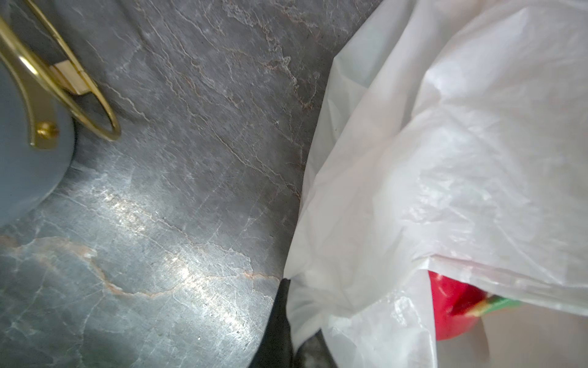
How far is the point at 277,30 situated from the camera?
0.477 feet

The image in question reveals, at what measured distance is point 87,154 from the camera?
115 millimetres

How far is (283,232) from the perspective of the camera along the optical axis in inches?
6.47

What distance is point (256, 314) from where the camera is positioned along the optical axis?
0.536ft

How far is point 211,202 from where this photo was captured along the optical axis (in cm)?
14.2

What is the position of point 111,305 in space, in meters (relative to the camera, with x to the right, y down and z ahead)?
(-0.112, 0.073, 0.127)

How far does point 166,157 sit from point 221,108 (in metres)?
0.046

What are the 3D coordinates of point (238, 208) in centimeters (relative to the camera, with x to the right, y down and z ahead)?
(-3.9, 2.0, 14.9)

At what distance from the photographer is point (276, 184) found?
0.158m

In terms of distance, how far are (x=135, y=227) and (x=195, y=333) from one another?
8.3 centimetres

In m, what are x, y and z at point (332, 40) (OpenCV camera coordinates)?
(0.031, -0.102, 0.161)

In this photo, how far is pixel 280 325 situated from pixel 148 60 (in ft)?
0.479

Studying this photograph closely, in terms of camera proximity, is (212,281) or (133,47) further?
(212,281)

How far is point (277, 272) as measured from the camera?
0.545ft

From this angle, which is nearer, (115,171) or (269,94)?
(115,171)

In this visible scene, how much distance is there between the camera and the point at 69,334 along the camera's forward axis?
12.0 cm

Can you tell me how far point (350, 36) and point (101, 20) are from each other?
163mm

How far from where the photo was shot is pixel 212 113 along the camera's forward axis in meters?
0.136

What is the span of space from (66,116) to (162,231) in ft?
0.239

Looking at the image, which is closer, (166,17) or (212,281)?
(166,17)
